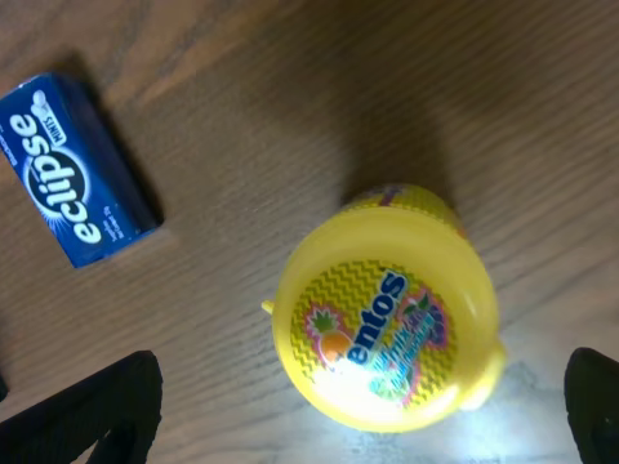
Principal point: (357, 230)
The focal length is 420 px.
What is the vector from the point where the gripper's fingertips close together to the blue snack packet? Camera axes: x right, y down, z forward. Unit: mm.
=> [-129, -75, 79]
